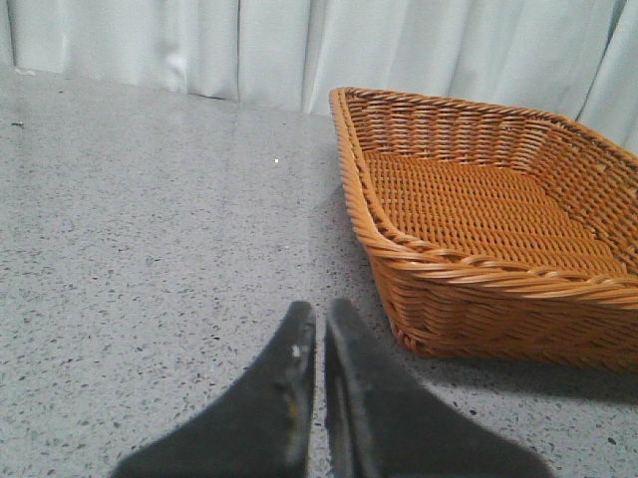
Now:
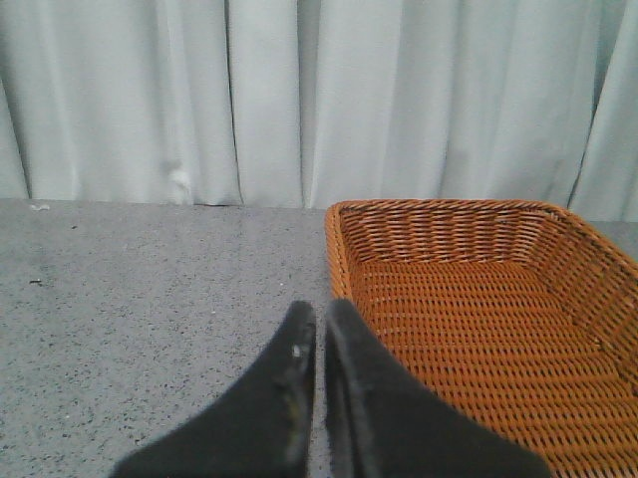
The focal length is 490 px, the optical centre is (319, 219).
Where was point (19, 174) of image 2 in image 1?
[6, 38]
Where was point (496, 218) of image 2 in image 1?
[502, 124]
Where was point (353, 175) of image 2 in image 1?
[357, 81]
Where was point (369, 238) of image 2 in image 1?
[371, 128]
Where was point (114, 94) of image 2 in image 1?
out of view
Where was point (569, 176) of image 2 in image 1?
[574, 106]
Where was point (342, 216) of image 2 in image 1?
[347, 100]
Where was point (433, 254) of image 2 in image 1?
[433, 152]
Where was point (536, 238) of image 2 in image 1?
[539, 147]
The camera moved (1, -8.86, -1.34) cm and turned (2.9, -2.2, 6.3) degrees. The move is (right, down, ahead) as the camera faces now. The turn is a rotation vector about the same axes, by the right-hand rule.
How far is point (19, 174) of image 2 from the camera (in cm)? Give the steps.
Same point in image 1: (6, 38)
Lens distortion: small
Corrected for the turn = (6, 38) rotated by (-2.9, 2.2, -6.3) degrees = (21, 102)
Shift in y = 102 - 174 = -72 px
Pixels from centre = 102 - 219 = -117 px
Depth = (focal length · move down - pixels from centre · move ahead) / shift = (490 · (-8.86) - (-117) · (-1.34)) / (-72) = (-4341.4 - 156.78) / (-72) = -4498.18 / (-72) = 62.5 cm
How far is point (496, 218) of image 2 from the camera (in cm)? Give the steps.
Same point in image 1: (502, 124)
Lens distortion: small
Corrected for the turn = (502, 124) rotated by (-2.9, 2.2, -6.3) degrees = (512, 128)
Shift in y = 128 - 218 = -90 px
Pixels from centre = 128 - 219 = -91 px
Depth = (focal length · move down - pixels from centre · move ahead) / shift = (490 · (-8.86) - (-91) · (-1.34)) / (-90) = (-4341.4 - 121.94) / (-90) = -4463.34 / (-90) = 49.6 cm
